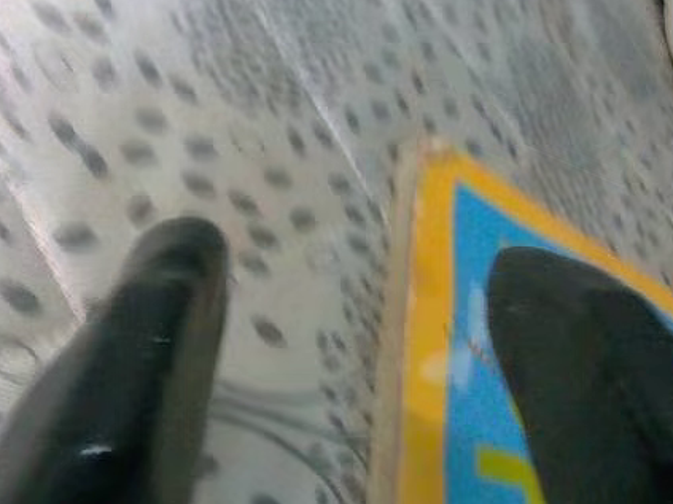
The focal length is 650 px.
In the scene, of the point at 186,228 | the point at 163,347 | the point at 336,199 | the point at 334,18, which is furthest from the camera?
the point at 334,18

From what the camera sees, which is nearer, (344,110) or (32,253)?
(32,253)

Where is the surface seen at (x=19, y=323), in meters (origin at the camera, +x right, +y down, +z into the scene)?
(-0.060, 0.013, 0.120)

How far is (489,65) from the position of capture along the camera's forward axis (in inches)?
9.50

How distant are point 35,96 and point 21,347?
0.187 feet

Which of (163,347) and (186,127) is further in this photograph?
(186,127)

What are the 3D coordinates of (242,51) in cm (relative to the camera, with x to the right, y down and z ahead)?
(-2.6, -5.6, 17.6)

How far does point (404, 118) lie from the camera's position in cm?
20.1

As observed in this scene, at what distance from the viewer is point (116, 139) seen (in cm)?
14.6

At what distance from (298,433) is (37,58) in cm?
10.3

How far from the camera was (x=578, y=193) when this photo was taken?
0.241 metres

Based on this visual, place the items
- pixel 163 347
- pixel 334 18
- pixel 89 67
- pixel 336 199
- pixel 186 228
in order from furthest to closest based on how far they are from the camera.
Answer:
pixel 334 18
pixel 336 199
pixel 89 67
pixel 186 228
pixel 163 347

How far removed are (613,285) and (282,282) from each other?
0.088 m

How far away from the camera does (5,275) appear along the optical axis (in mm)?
122

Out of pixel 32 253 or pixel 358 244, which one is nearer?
pixel 32 253

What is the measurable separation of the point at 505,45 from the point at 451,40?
33 mm

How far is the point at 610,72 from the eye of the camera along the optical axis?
30.1 centimetres

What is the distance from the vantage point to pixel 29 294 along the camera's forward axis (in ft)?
0.403

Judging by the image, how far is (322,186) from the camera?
172 mm

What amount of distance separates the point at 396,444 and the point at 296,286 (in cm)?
4.3

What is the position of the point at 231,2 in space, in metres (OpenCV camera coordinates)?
(-0.030, -0.072, 0.181)

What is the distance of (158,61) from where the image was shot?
0.525 feet

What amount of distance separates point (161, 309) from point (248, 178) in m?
0.091
